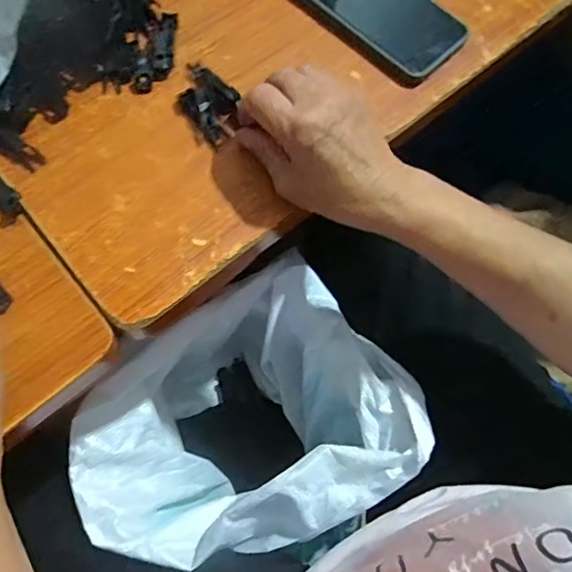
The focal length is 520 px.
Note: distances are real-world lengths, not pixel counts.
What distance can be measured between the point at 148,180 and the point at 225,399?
351 mm

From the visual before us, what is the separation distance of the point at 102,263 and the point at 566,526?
0.311 metres

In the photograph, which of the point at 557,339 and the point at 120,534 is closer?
the point at 557,339

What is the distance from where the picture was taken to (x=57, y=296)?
1.151 ft

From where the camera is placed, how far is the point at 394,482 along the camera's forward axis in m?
0.410

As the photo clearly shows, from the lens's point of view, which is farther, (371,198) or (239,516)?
(239,516)

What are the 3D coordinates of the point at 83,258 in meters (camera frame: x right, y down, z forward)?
(-0.144, -0.019, 0.359)

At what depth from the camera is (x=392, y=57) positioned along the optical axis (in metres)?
0.427

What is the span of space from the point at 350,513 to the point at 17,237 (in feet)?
1.086

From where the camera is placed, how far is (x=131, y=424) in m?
0.478

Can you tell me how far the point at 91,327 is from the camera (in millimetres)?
346

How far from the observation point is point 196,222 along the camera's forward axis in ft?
1.234

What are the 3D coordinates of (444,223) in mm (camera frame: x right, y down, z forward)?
(104, -41, 350)

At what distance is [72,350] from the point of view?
1.113 ft

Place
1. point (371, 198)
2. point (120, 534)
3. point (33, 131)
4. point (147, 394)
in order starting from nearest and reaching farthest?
point (371, 198)
point (33, 131)
point (120, 534)
point (147, 394)

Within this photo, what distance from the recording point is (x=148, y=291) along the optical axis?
1.164 ft

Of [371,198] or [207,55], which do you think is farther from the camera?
[207,55]

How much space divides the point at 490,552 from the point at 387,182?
0.727 ft

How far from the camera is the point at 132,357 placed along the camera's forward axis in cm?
48.7

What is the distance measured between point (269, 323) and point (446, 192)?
28.0 cm

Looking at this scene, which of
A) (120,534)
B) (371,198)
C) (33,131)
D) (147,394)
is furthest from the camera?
(147,394)

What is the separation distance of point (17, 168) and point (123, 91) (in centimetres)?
10.3

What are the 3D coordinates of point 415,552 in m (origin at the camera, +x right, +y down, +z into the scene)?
(0.074, 0.152, 0.305)
